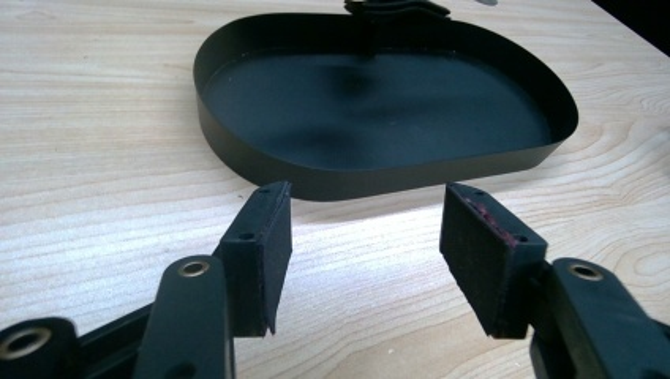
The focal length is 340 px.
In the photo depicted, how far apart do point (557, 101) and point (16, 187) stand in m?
0.381

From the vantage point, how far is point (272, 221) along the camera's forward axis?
0.268 feet

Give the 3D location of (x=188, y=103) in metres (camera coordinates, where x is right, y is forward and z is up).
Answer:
(-0.096, 0.224, 0.057)

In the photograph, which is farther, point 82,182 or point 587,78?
point 587,78

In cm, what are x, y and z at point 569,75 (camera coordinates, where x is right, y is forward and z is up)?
(26.0, 37.7, 12.8)

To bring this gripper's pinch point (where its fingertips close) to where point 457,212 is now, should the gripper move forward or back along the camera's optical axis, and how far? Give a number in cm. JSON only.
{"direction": "back", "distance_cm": 2.1}

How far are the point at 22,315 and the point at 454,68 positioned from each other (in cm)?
34.4

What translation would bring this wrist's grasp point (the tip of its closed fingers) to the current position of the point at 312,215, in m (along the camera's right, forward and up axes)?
(-0.023, 0.082, -0.007)

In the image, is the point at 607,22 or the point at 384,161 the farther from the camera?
the point at 607,22

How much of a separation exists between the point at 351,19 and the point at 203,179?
178 millimetres

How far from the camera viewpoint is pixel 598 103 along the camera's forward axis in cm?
35.3

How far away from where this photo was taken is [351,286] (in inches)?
6.92

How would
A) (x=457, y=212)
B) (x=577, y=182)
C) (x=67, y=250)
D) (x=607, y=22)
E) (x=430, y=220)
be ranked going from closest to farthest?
1. (x=457, y=212)
2. (x=67, y=250)
3. (x=430, y=220)
4. (x=577, y=182)
5. (x=607, y=22)

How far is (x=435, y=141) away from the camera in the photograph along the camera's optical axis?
25.4 centimetres

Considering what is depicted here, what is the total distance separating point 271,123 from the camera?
22.7cm

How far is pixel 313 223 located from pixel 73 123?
14.9cm

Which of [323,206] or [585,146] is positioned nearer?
[323,206]

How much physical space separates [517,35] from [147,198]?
1.426 feet

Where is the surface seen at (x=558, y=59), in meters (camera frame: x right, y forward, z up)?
(0.259, 0.395, 0.152)

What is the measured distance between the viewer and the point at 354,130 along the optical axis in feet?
0.792

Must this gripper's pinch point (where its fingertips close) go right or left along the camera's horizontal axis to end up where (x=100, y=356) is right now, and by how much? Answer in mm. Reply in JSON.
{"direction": "left", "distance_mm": 51}

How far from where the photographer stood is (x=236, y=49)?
25.1 centimetres

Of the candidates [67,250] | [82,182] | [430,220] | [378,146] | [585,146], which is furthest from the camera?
[585,146]

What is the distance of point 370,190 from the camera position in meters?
0.205

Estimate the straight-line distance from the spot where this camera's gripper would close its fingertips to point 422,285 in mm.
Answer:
92

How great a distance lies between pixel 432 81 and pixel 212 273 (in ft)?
0.923

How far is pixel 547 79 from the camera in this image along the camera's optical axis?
0.999 feet
